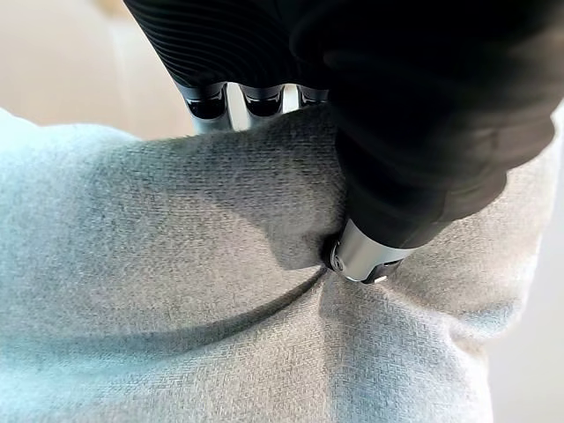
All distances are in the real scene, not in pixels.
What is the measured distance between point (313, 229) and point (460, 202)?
38mm

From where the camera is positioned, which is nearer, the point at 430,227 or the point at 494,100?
the point at 494,100

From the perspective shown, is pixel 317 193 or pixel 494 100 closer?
pixel 494 100

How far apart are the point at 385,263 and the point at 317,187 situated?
3.2 centimetres

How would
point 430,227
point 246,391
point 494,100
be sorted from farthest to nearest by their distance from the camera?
point 246,391 > point 430,227 > point 494,100

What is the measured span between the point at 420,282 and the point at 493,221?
3.1cm

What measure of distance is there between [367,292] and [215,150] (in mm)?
74

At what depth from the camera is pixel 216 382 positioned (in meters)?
0.09

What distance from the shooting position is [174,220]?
0.244 feet

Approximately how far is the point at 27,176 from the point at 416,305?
5.47 inches

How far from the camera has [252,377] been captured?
0.304 ft

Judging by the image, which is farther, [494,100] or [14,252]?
[14,252]

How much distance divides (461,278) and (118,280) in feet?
0.38

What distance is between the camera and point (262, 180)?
7.3 cm

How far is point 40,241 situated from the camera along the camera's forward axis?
0.281ft

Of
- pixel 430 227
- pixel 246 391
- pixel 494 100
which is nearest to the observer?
pixel 494 100

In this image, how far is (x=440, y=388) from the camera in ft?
0.32

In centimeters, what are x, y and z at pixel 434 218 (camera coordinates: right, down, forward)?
(3.5, -0.2, 6.6)

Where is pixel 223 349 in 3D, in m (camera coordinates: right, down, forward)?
(-0.022, 0.042, 0.093)

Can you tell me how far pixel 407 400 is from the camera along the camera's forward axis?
94 millimetres

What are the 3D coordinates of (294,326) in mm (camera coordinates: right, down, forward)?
(2, 36, 100)

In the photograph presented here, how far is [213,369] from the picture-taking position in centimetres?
9.1

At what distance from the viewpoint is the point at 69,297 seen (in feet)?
0.29
